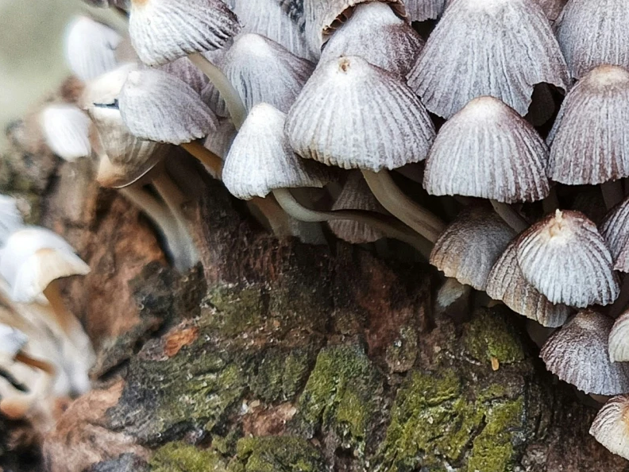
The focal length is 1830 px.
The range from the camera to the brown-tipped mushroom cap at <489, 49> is 12.9 cm.
